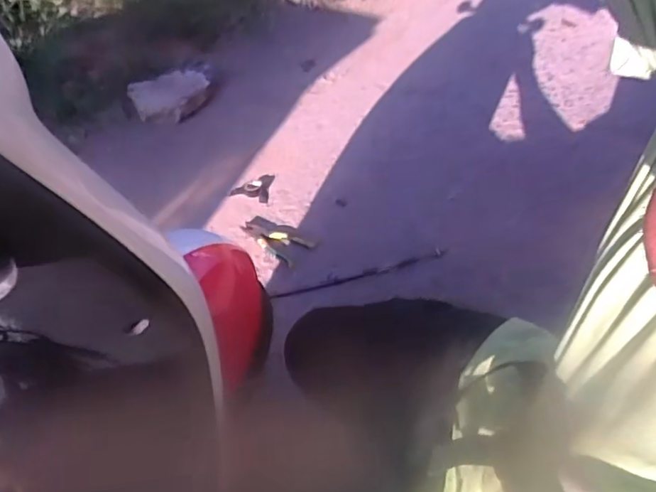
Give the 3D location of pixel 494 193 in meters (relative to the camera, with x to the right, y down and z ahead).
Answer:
(0.411, -0.131, 1.361)

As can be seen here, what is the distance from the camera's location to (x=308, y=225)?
53.05 inches

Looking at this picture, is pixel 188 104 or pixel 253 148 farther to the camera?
pixel 253 148

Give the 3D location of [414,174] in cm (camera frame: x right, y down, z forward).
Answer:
(22.7, -18.8, 145.3)

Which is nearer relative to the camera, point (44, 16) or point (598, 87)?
point (598, 87)

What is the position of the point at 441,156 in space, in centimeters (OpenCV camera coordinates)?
(31.1, -24.6, 151.3)

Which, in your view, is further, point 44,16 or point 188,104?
point 44,16

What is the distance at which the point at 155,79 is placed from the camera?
68.87 inches

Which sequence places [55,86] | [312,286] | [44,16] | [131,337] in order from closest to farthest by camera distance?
[131,337], [312,286], [55,86], [44,16]

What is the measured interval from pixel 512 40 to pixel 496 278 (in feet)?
3.825

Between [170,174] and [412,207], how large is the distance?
792mm

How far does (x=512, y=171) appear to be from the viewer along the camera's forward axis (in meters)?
1.415

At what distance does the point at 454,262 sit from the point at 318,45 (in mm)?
1193

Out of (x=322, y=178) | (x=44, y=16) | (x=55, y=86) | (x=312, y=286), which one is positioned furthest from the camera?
(x=44, y=16)

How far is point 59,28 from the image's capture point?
1.919 m

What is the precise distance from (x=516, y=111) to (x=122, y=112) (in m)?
1.177

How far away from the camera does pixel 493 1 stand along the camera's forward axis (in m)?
2.238

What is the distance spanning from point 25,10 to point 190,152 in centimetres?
88.8

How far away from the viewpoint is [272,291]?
122.9cm

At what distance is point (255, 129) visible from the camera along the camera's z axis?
186.3 cm

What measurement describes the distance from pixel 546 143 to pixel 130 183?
119.2 centimetres

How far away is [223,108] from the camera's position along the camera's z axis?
5.990 ft

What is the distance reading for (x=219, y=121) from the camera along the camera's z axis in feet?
5.948
